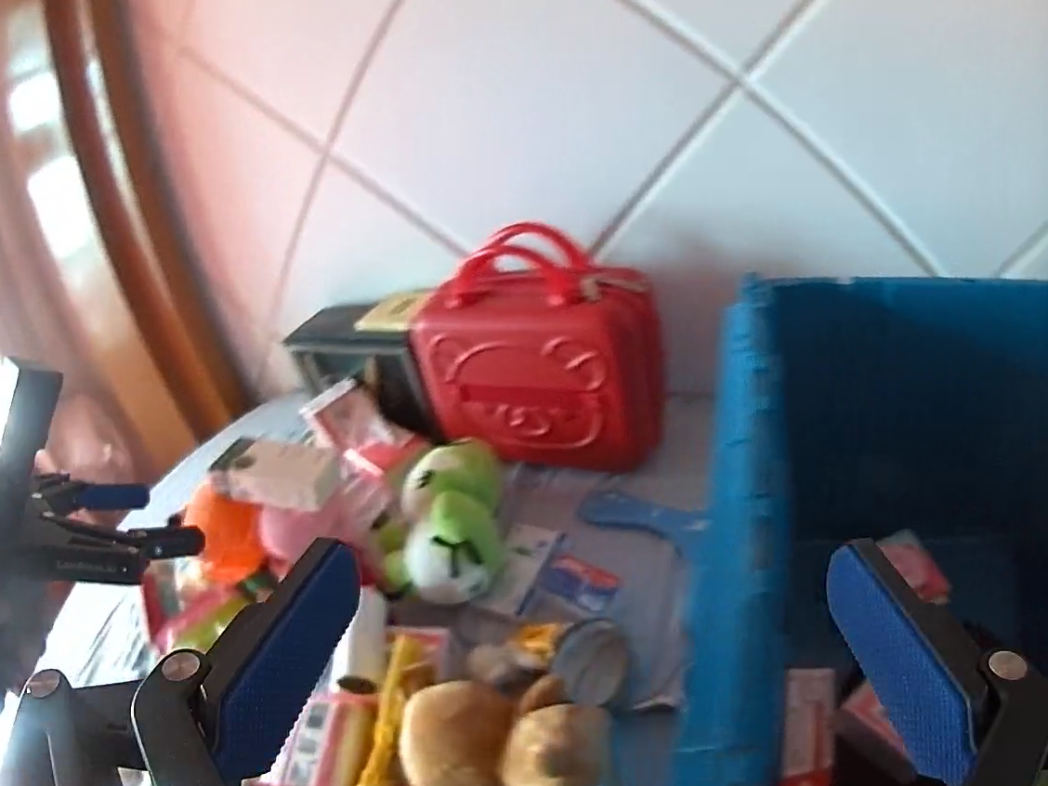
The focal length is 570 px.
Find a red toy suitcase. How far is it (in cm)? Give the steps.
Position in the image: (541, 359)
Endpoints: (411, 331), (661, 356)
Size in pixels = √((661 - 411)² + (356 - 331)²) = 251 px
Physical size ≈ 30.5 cm
Distance = focal length · physical size / size in pixels = 570 · 30.5 / 251 = 69.3 cm
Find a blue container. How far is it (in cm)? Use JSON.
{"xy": [995, 443], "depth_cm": 45.7}
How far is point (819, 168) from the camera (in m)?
0.62
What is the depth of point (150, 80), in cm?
73.2
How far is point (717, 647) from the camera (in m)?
0.20
